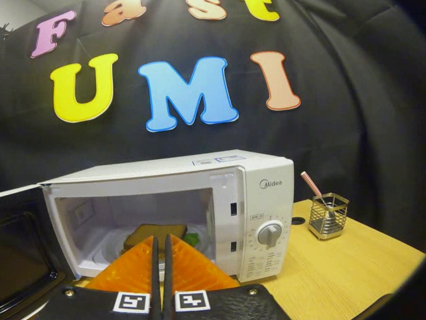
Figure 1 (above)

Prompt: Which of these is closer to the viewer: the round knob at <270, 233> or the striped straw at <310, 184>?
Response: round knob

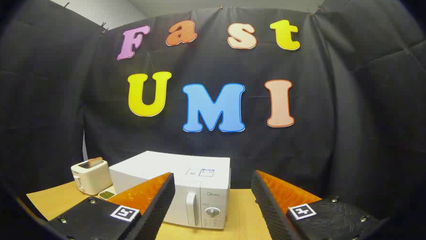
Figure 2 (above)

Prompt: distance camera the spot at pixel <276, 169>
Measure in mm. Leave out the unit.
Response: 783

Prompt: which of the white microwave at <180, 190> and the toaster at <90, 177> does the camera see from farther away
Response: toaster

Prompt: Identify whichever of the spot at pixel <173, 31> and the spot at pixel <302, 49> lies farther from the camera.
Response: spot at pixel <173, 31>

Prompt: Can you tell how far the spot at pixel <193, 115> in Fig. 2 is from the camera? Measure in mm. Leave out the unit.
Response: 859

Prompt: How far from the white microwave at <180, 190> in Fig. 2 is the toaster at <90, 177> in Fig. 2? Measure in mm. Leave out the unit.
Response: 513

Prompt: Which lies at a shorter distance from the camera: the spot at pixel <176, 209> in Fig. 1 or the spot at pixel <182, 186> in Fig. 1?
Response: spot at pixel <182, 186> in Fig. 1

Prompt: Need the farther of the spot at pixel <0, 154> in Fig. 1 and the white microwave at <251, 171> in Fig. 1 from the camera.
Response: spot at pixel <0, 154> in Fig. 1

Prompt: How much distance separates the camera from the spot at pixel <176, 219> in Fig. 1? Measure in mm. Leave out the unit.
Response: 497

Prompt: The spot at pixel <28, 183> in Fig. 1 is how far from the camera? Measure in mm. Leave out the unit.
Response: 623

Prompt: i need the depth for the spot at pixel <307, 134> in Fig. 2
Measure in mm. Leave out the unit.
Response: 737

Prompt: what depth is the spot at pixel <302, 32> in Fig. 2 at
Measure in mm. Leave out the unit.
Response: 746

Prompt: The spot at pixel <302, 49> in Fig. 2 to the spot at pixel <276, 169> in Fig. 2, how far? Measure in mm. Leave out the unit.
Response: 827

